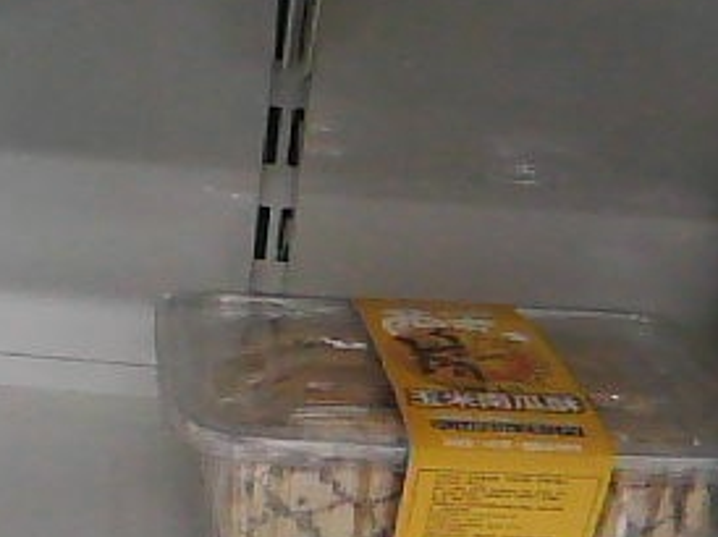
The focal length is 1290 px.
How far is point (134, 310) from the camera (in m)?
0.651
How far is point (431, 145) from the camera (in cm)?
60.7
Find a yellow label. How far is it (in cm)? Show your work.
Pixel: (509, 441)
Edge pixels: (409, 467), (613, 455)
Apparent span = sqrt((613 - 409)^2 + (467 - 455)^2) = 204 px
Actual span ≈ 6.9 cm
Depth = focal length * actual span / apparent span = 1290 * 6.9 / 204 = 43.6 cm
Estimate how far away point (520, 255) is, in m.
0.627
